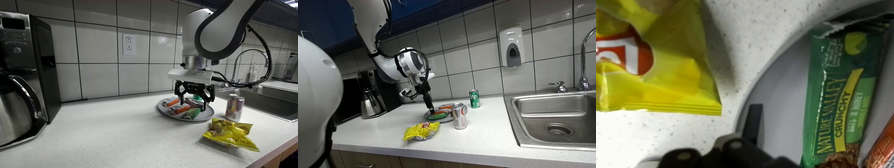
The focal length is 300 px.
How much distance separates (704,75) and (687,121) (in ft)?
0.222

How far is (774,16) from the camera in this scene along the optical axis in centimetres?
18.8

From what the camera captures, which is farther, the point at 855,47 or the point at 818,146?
the point at 818,146

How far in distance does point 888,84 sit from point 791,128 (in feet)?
0.260

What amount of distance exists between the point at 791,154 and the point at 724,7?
0.129m

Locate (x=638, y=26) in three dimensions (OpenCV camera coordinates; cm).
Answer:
(-5.2, -2.8, 15.5)

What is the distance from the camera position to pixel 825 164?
0.206m

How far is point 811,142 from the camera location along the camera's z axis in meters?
0.195

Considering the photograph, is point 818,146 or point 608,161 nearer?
point 818,146

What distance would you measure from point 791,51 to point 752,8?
0.120 ft

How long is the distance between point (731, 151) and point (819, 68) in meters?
0.082

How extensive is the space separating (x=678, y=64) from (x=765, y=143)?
0.101 m

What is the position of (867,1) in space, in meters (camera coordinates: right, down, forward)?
(0.075, -0.051, 0.173)

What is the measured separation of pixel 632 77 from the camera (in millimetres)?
190

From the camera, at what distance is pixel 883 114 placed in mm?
211

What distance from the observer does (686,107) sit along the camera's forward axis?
204 millimetres

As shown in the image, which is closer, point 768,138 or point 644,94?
point 644,94

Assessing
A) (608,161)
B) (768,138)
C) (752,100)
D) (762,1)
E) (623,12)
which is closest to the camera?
(623,12)

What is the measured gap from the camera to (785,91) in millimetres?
209

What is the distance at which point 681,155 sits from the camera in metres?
0.110

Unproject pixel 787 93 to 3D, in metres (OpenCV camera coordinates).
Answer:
(0.031, 0.007, 0.211)

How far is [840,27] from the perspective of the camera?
152 millimetres

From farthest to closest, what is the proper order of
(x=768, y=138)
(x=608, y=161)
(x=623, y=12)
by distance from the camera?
1. (x=608, y=161)
2. (x=768, y=138)
3. (x=623, y=12)
